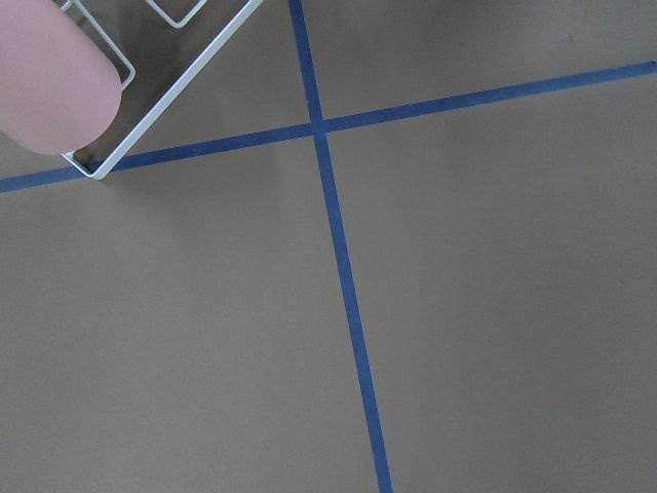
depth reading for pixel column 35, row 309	0.36 m
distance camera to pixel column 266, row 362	0.36 m
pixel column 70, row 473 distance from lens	0.36 m
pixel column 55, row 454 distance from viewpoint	0.36 m
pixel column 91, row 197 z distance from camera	0.36 m
